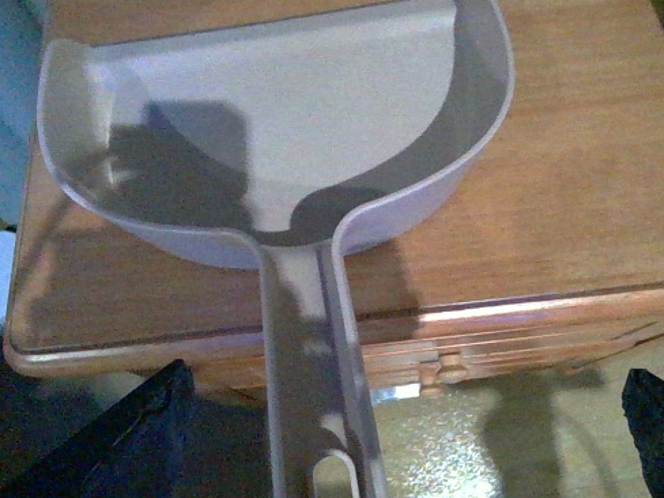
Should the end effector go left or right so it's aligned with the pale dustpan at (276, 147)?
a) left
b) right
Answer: a
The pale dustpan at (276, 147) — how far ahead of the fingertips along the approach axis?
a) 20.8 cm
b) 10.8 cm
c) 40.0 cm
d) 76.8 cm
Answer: a
